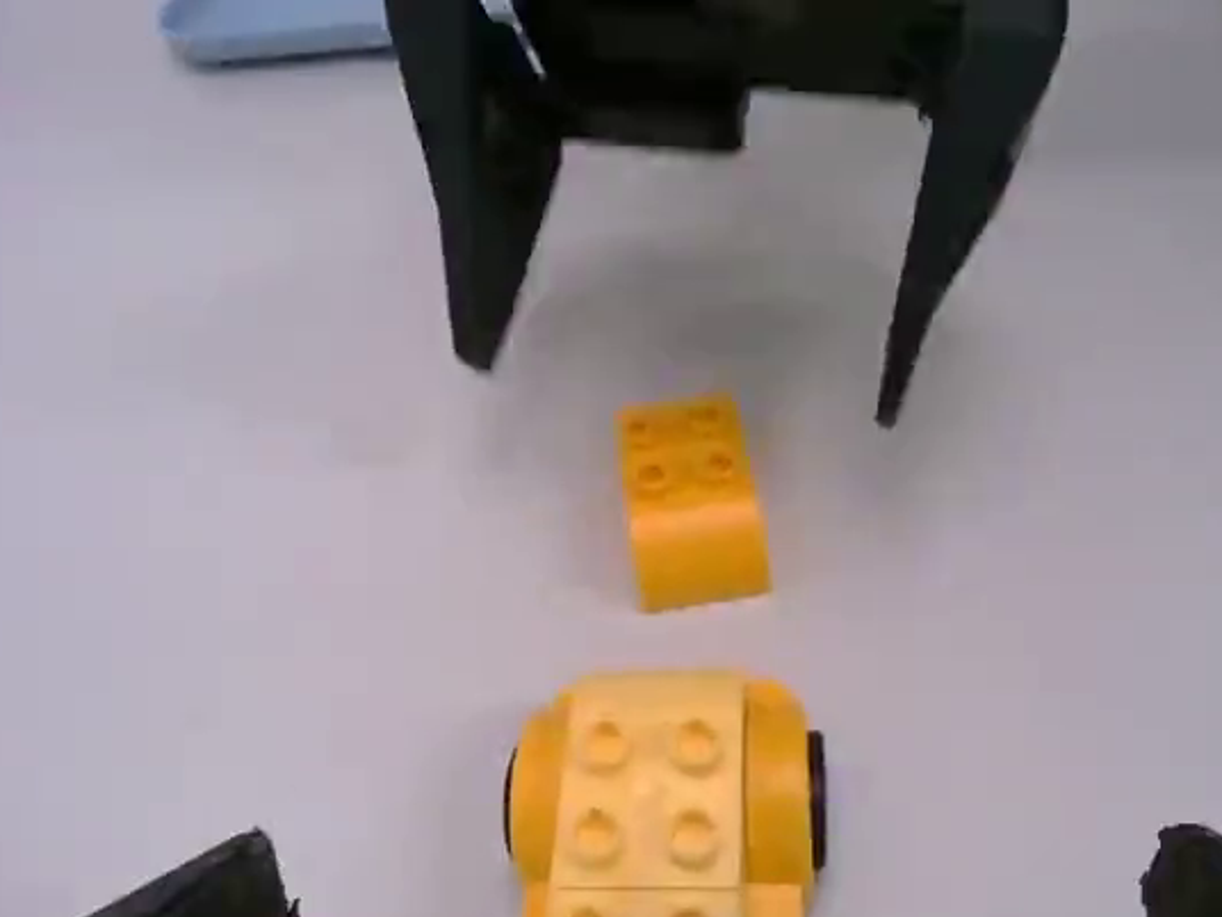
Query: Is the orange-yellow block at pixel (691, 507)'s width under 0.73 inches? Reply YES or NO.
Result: NO.
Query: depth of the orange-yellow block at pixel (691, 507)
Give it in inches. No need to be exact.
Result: 8 inches.
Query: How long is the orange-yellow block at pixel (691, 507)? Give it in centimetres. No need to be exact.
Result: 5 centimetres.
